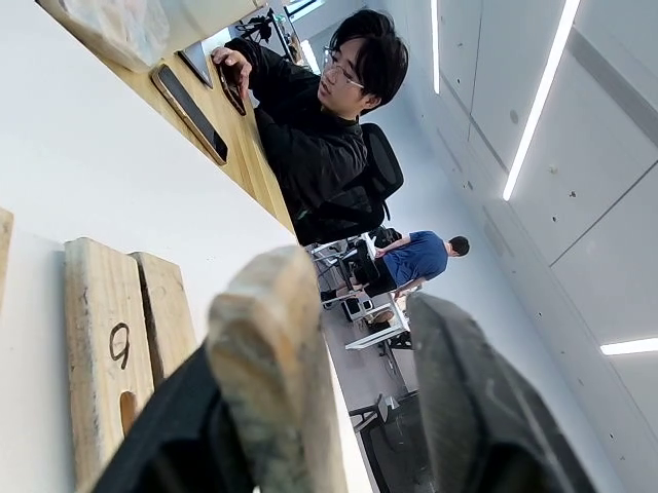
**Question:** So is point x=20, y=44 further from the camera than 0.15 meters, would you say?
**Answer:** Yep

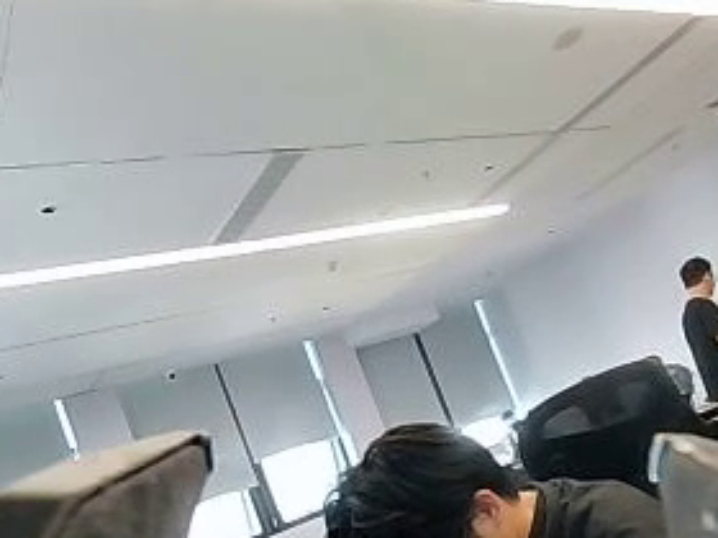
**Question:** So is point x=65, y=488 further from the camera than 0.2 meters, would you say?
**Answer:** Nope

